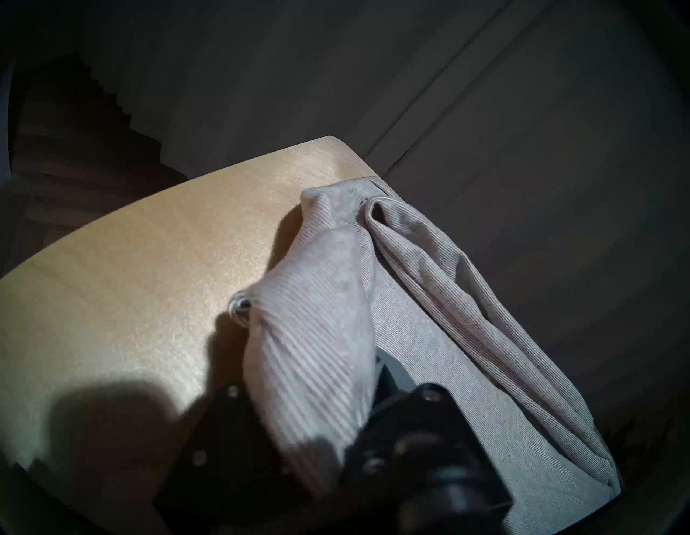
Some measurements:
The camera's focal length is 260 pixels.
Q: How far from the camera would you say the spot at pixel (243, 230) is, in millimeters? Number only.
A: 137
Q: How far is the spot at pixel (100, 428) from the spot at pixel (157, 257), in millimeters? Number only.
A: 67
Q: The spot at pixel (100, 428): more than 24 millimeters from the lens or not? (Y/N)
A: Y
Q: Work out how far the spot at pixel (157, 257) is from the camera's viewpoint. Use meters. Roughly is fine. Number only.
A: 0.10
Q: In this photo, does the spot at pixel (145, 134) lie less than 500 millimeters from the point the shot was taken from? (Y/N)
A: N
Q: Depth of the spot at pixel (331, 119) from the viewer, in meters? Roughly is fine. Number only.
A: 0.74
